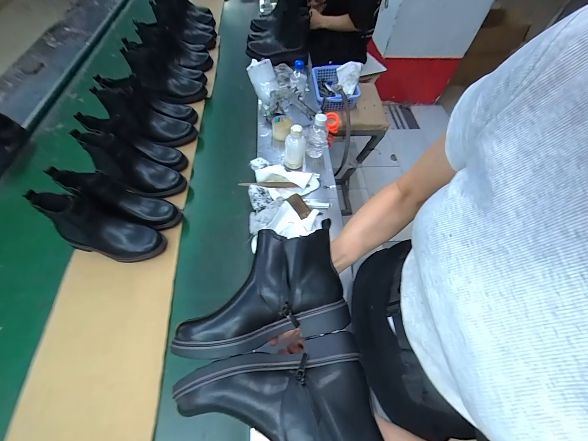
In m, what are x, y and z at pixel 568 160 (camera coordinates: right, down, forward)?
(0.180, -0.040, 0.165)

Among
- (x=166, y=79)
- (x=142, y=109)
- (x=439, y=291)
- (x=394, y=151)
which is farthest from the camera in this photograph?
(x=394, y=151)

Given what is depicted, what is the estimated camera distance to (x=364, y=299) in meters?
0.464

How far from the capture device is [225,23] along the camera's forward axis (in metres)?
1.359

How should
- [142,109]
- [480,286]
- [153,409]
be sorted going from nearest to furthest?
[480,286] → [153,409] → [142,109]

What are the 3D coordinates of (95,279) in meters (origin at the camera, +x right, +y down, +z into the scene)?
(-0.461, 0.138, 0.583)

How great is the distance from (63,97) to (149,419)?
45.77 inches

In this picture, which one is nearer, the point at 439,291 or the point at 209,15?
the point at 439,291

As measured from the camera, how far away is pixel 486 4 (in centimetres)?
182.2

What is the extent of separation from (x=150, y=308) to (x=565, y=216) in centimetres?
66.1

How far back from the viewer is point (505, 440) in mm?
177

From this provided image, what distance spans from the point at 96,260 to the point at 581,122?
32.34 inches

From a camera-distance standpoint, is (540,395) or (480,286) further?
(480,286)

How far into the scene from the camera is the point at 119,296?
0.567 meters

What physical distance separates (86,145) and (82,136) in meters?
0.032

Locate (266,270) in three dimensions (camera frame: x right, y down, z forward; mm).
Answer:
(-39, 72, 359)

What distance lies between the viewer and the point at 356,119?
0.995 meters

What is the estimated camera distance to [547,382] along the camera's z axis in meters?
0.158

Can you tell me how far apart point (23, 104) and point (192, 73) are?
67.2 centimetres

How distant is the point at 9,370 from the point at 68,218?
0.325 meters

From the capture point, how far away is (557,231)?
6.47 inches

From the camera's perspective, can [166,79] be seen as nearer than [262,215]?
No

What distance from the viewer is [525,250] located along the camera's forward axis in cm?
17.9
